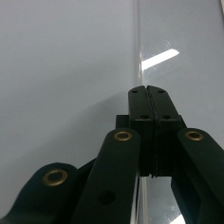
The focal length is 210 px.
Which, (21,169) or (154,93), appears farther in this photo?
(21,169)

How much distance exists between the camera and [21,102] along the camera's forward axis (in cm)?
16.6

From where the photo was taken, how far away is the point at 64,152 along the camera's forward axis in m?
0.156

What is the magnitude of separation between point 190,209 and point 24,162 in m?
0.122

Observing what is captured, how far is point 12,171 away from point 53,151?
30 millimetres

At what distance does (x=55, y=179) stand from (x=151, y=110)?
4.9 centimetres

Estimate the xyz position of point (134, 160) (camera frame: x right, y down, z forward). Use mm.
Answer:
(7, 16, 66)

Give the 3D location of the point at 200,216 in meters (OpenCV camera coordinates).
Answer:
(0.027, 0.032, 0.059)

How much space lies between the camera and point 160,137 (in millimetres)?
84

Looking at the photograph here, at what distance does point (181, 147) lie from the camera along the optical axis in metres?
0.072

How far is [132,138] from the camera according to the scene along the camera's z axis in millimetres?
77

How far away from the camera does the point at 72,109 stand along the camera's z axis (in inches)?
6.57

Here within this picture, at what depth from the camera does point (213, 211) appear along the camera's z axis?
5.2cm

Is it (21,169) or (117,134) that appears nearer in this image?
(117,134)

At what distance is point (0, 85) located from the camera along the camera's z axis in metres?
0.169

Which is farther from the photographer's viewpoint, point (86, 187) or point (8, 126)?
point (8, 126)

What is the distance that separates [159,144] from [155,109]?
16 mm

